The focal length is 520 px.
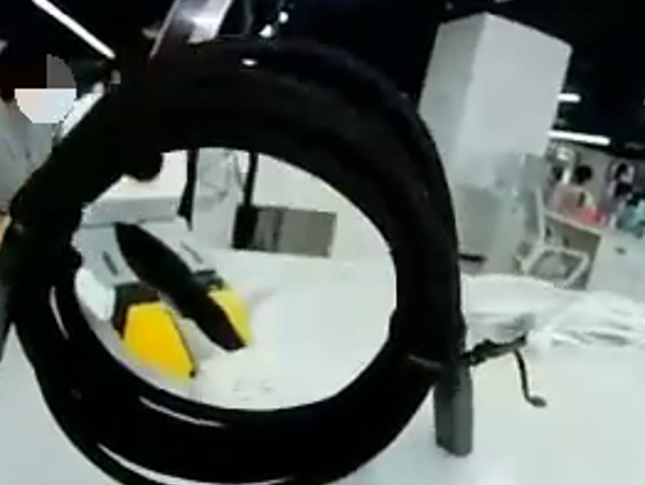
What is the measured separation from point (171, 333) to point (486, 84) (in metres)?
4.584

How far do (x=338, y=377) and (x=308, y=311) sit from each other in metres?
0.132

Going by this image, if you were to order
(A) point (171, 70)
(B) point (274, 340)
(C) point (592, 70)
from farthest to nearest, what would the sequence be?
(C) point (592, 70) → (B) point (274, 340) → (A) point (171, 70)

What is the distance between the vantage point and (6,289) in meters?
0.093

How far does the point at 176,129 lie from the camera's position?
82 mm

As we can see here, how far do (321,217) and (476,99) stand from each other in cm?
284.9

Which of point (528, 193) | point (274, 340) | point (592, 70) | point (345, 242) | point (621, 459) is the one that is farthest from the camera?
point (592, 70)

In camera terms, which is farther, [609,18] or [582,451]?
[609,18]

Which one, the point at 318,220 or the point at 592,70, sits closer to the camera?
the point at 318,220

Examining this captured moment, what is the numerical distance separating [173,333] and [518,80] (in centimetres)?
473.1

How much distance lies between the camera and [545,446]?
0.267 m

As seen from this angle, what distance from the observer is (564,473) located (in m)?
0.239

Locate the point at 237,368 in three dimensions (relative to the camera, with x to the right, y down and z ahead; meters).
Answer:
(-0.055, 0.077, 0.323)

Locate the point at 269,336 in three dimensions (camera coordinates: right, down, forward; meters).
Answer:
(-0.040, 0.068, 0.386)

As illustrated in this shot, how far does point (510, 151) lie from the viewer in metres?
4.418

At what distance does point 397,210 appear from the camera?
0.279 feet

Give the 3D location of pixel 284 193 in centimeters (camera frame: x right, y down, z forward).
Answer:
(-15.8, -20.4, 214.2)

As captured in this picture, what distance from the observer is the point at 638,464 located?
0.834 feet

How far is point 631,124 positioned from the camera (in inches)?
178.79

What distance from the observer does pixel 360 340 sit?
15.76 inches

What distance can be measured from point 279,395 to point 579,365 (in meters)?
0.285

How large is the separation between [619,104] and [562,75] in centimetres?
74.4

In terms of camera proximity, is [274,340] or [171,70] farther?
[274,340]
